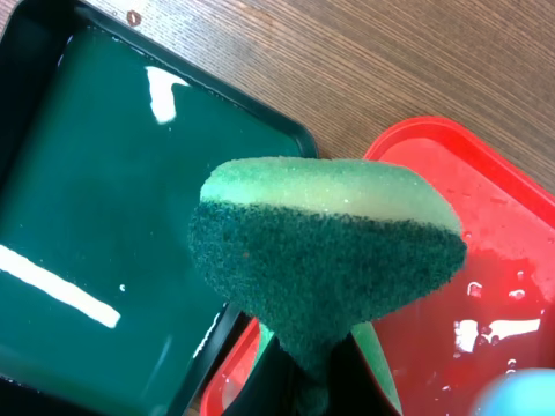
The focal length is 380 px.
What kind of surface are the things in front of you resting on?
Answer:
A brown wood-grain surface
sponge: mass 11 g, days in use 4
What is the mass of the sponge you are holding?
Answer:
The sponge has a mass of 11 g.
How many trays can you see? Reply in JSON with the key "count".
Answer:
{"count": 2}
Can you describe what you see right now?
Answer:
A two-tone green sponge is held in a gripper above a wood-grain surface, with a dark tray on the left and a wet red tray on the right.
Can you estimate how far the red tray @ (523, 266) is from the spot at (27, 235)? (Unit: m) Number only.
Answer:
0.364
